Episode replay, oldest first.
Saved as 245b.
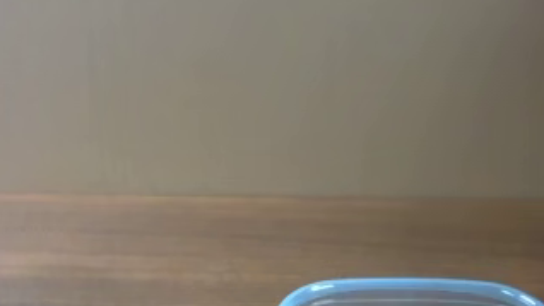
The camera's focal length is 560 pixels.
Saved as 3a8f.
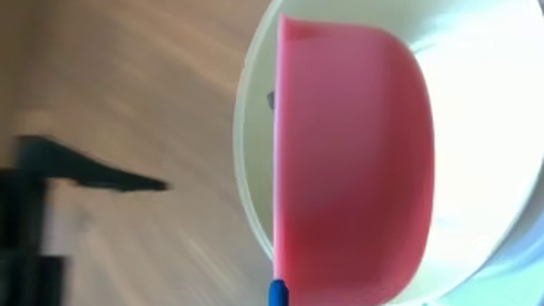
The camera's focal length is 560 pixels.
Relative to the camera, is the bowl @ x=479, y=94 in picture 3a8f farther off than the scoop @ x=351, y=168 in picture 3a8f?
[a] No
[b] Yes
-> b
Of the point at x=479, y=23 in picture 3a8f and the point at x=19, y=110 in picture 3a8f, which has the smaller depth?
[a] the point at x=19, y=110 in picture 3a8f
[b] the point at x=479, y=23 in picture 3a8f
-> b
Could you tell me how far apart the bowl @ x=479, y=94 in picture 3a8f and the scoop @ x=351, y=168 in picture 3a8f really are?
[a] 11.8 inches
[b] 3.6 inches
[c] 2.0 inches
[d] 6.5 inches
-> d
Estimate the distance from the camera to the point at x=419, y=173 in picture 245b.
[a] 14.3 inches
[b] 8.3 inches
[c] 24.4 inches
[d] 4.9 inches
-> c
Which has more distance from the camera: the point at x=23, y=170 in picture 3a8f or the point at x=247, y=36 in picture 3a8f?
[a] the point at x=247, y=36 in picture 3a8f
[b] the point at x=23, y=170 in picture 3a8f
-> a
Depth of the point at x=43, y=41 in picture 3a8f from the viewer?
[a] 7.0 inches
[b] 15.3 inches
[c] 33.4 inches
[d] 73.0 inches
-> c
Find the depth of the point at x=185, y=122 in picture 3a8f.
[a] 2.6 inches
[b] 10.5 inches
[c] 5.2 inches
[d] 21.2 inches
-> d
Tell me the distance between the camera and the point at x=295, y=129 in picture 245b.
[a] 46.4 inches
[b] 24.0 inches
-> b
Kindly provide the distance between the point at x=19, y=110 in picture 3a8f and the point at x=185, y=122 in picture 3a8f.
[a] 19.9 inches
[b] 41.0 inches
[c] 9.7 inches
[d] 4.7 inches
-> a
